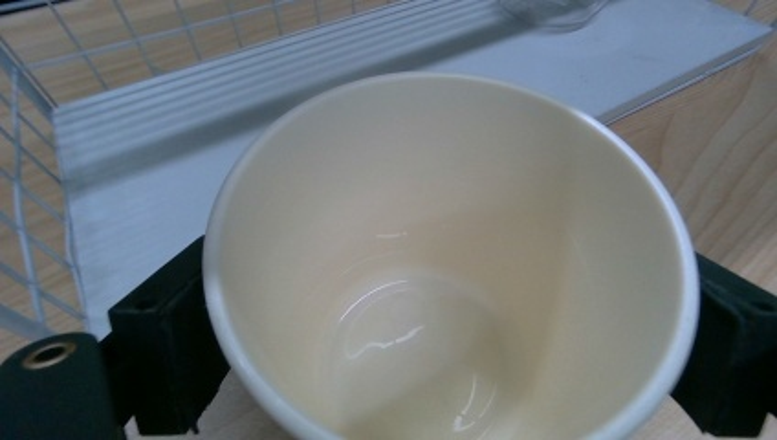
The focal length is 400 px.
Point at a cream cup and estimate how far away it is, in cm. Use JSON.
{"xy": [440, 275], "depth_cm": 12.5}
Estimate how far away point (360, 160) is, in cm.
9.6
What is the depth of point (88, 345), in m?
0.058
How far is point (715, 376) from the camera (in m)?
0.065
